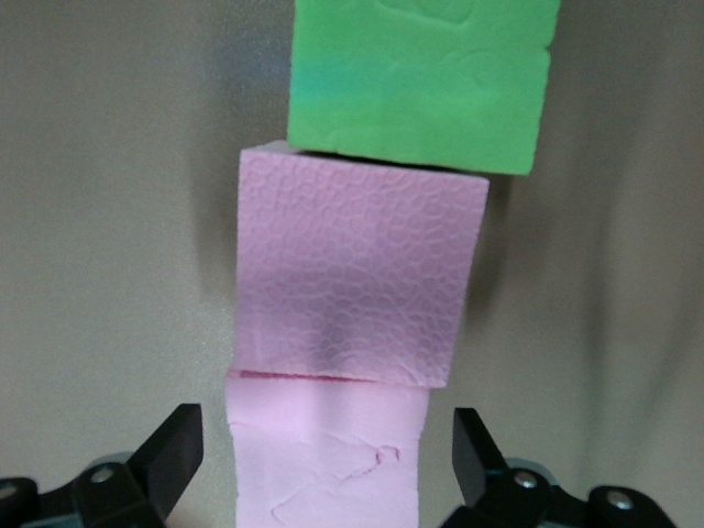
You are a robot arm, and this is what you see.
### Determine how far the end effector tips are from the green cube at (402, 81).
0.126 m

